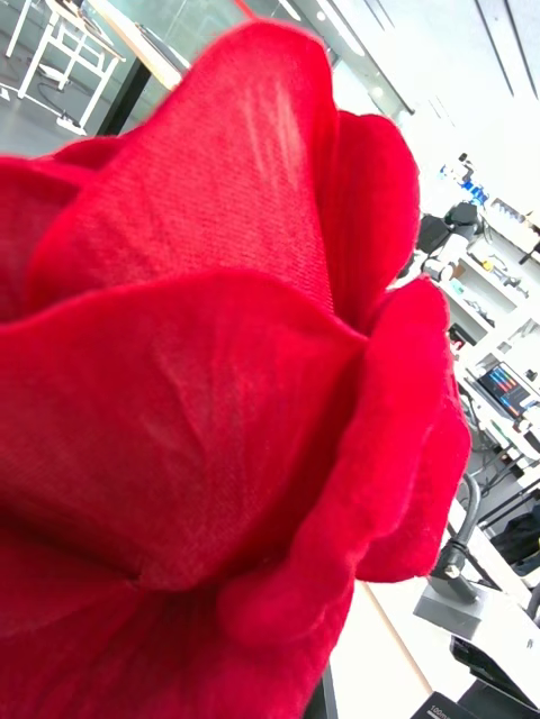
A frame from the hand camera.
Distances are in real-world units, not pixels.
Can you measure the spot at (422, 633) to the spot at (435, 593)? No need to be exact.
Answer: approximately 57 cm
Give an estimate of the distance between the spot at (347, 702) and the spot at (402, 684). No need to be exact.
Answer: approximately 11 cm
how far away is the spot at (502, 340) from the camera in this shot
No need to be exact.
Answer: approximately 481 cm
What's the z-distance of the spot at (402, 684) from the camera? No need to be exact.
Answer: approximately 55 cm
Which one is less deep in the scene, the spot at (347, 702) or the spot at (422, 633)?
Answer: the spot at (347, 702)
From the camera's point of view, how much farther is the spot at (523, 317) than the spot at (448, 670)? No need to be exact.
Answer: approximately 410 cm
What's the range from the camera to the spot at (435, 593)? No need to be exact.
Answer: approximately 19 cm
